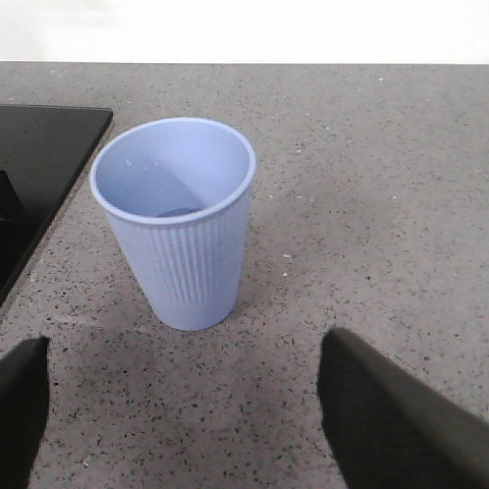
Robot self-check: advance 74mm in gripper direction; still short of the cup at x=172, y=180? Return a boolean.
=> True
